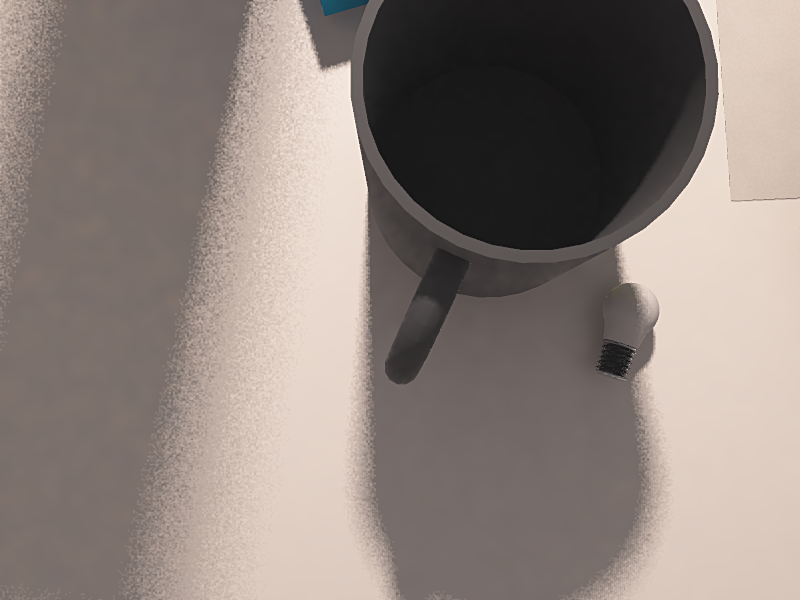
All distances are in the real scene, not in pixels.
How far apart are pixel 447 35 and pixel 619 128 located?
0.209 feet

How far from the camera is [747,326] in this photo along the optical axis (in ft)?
1.000

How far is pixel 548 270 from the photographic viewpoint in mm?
219

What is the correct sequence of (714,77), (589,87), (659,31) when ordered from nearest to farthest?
(714,77) < (659,31) < (589,87)

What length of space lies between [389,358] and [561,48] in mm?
123

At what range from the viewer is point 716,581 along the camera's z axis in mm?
298

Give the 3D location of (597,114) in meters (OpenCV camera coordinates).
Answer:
(0.069, -0.064, 0.291)

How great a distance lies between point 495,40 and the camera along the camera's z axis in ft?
0.927

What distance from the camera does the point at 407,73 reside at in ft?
0.914

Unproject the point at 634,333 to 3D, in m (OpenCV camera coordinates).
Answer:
(0.081, 0.012, 0.288)

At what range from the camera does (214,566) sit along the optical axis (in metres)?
0.299

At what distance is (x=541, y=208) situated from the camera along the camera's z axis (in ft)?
0.997

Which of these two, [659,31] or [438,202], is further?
[438,202]

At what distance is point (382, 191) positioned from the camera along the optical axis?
0.210 metres

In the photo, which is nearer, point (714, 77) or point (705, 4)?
point (714, 77)

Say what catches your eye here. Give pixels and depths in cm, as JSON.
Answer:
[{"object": "bulb", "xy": [625, 327], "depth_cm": 28.8}]

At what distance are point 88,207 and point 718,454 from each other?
24.6cm
